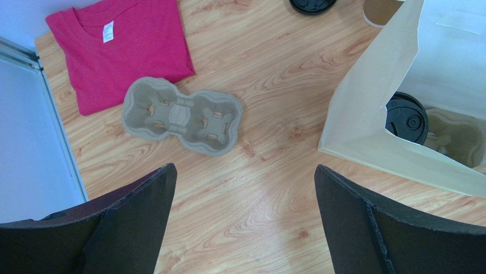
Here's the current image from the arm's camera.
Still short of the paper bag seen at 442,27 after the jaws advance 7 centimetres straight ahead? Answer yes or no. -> yes
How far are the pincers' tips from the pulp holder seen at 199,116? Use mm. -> About 310 millimetres.
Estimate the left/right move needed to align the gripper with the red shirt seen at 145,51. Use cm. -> Looks like 19.3 centimetres left.
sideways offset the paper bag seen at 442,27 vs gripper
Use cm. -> 16.4 centimetres right or so.
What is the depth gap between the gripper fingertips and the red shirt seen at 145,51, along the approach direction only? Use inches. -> About 13.5 inches along the axis.
